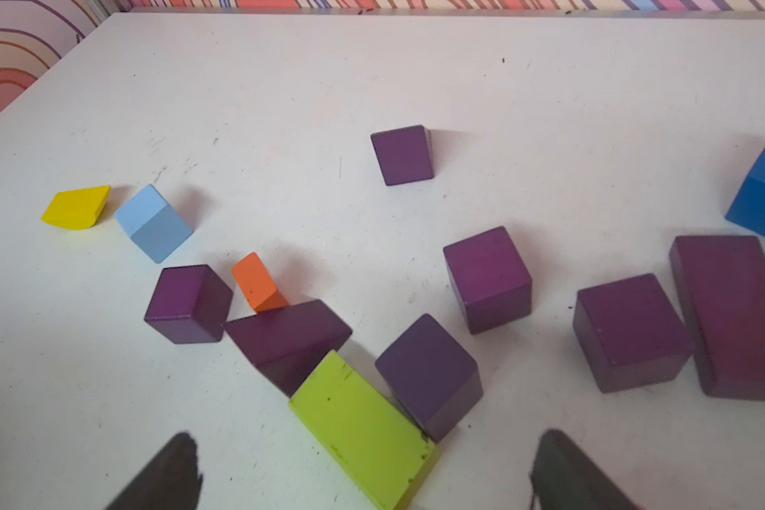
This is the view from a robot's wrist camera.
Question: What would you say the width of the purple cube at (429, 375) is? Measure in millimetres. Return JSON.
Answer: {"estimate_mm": 39}

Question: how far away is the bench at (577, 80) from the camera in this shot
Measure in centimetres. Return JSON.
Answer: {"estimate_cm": 29.0}

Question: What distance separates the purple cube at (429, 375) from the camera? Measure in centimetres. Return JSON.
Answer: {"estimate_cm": 17.5}

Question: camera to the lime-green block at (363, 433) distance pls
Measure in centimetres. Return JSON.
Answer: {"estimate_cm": 18.4}

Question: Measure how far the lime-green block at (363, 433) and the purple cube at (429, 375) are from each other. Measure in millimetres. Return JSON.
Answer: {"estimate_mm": 37}

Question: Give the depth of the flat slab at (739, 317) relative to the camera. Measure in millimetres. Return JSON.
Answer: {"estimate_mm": 170}

